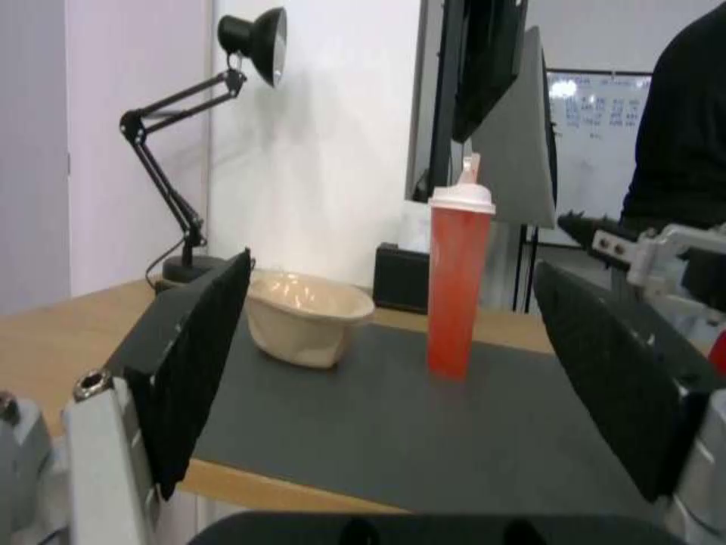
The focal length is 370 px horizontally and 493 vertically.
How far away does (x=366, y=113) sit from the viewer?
2.981 ft

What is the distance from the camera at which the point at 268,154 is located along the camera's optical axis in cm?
96.1

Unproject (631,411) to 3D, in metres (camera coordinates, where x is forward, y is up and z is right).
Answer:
(0.089, -0.026, 0.067)

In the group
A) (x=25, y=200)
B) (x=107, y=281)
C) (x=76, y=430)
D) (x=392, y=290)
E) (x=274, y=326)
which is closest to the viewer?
(x=76, y=430)

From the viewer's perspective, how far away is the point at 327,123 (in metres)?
0.928

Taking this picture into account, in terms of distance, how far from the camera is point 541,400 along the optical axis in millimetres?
455

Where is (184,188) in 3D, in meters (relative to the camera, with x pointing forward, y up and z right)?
(0.972, 0.167, -0.465)

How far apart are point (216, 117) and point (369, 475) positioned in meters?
0.888

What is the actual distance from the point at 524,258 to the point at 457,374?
247.1 centimetres

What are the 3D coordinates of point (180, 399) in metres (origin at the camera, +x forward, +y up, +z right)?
(0.085, -0.022, -0.042)

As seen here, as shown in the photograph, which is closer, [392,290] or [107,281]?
[392,290]

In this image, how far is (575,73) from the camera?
8.107ft

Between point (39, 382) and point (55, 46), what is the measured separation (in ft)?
2.961

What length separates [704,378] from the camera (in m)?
0.078

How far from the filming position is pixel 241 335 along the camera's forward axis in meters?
0.536

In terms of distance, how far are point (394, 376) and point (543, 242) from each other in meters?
2.499

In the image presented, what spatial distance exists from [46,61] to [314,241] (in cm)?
75.9

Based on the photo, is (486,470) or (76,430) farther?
(486,470)

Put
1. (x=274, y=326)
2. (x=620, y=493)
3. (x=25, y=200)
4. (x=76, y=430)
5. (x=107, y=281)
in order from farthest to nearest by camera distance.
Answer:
1. (x=107, y=281)
2. (x=25, y=200)
3. (x=274, y=326)
4. (x=620, y=493)
5. (x=76, y=430)

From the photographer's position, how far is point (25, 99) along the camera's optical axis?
0.885 metres

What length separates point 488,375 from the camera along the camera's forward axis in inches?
20.07

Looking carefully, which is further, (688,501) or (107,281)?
(107,281)

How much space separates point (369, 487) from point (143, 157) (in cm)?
76.2
